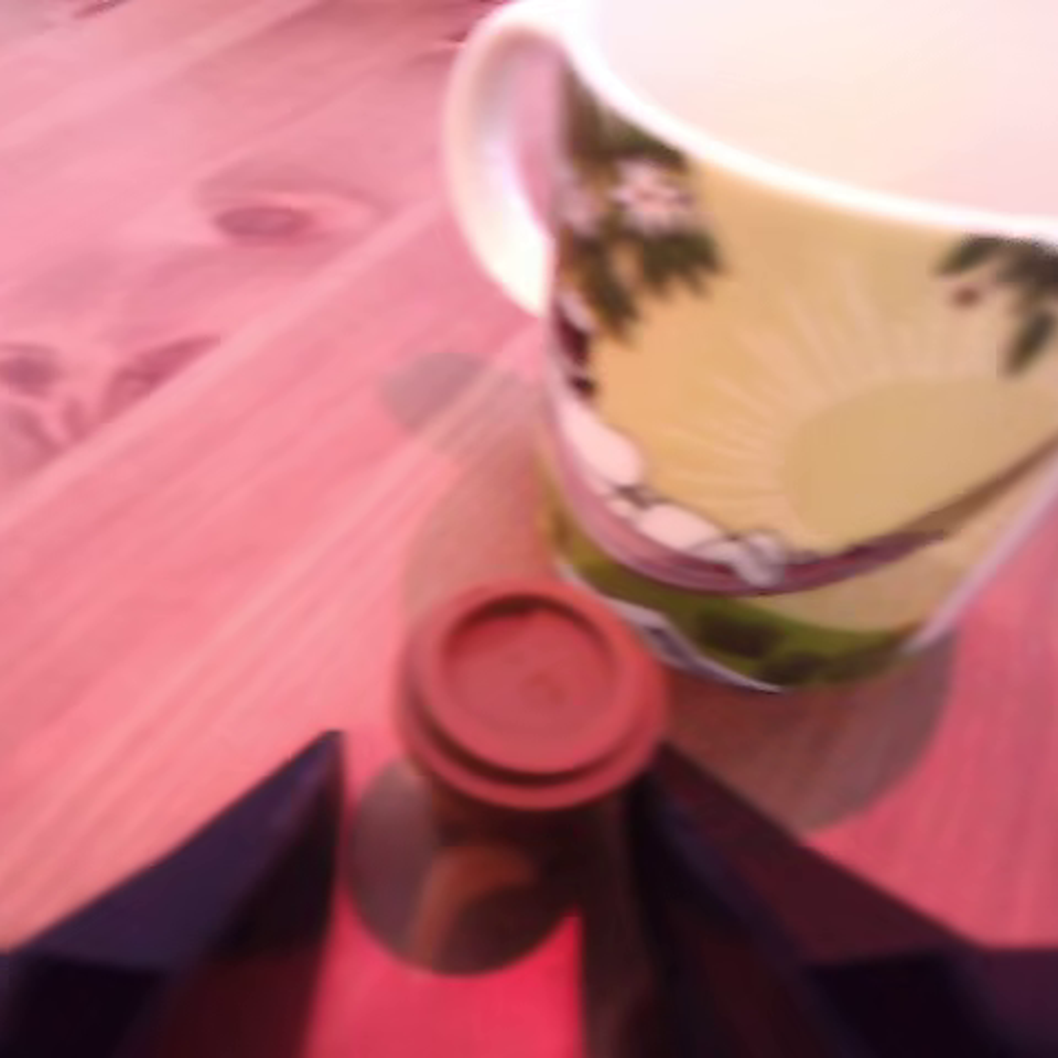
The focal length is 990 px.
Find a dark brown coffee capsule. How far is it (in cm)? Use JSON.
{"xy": [530, 697], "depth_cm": 11.5}
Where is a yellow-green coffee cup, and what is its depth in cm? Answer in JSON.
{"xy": [785, 441], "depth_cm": 11.0}
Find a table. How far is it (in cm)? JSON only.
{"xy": [60, 554], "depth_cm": 16.1}
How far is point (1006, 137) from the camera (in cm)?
14.1
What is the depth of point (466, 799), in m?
0.111
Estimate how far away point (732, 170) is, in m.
0.092
